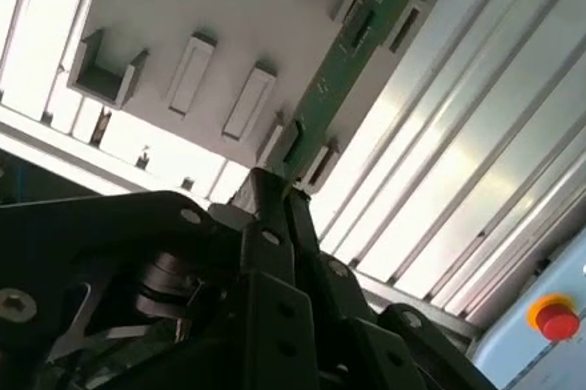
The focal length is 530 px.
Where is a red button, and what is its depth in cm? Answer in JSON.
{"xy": [557, 322], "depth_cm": 41.0}
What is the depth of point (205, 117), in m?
0.391
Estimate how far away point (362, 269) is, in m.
0.463
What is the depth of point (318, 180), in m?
0.393
